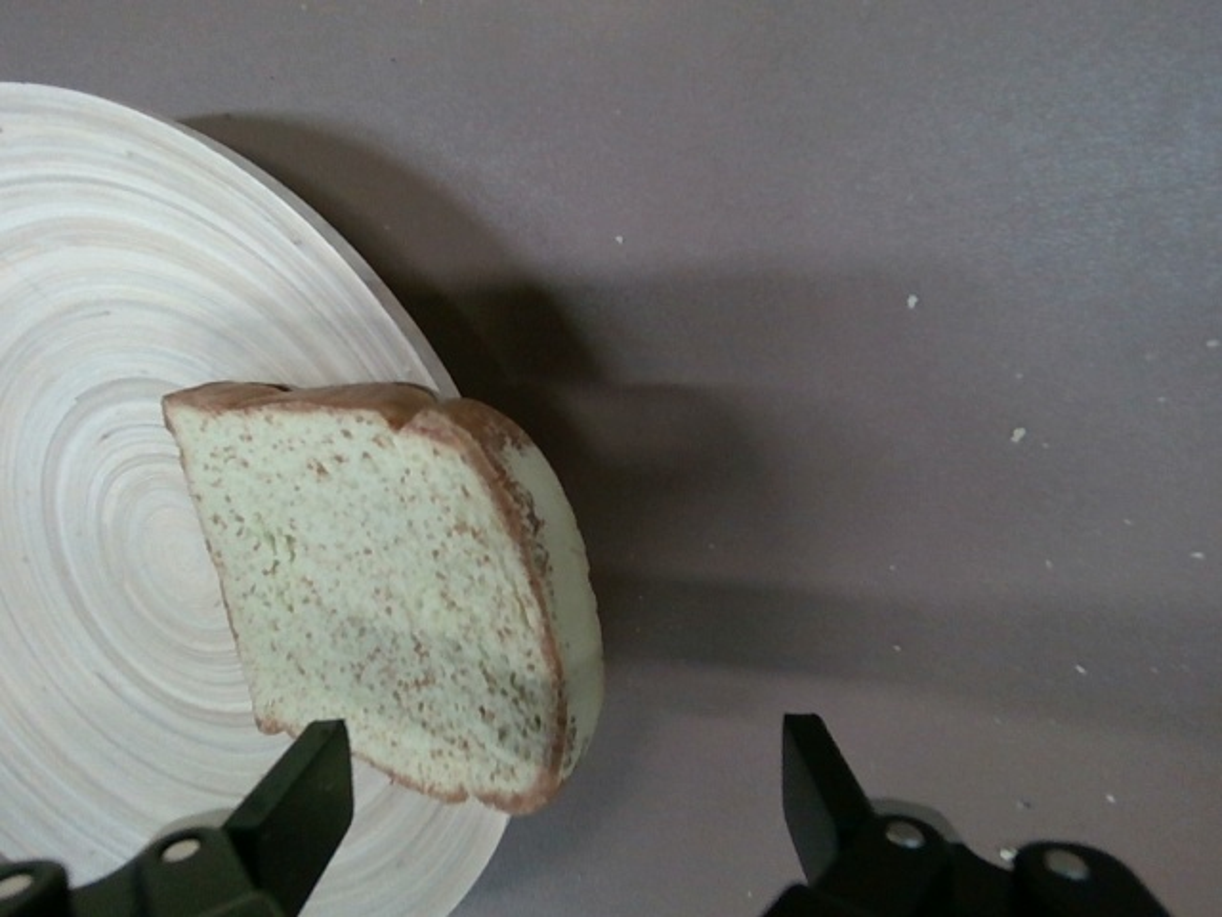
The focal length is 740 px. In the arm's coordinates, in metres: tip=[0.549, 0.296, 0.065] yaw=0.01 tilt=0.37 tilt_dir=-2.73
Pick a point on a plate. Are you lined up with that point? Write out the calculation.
Plate: pixel (163, 268)
Where the gripper would land: (570, 724)
Offset right in the picture ≈ -0.143 m
Offset up in the picture ≈ 0.100 m
Picture right, in the arm's axes = (cos(yaw), sin(yaw)) = (cos(0.01), sin(0.01)) = (1.000, 0.010)
Picture up, in the arm's axes = (-sin(yaw), cos(yaw)) = (-0.010, 1.000)
Move = offset right · picture right + offset up · picture up = -0.143 · (1.000, 0.010) + 0.100 · (-0.010, 1.000) = (-0.144, 0.099) m
Target = tip + move = (0.549, 0.296) + (-0.144, 0.099) = (0.405, 0.395) m
Distance to move = √((-0.144)² + 0.099²) = 0.175 m
Lined up (within 0.02 m)? 0.175 ≥ 0.02, so no
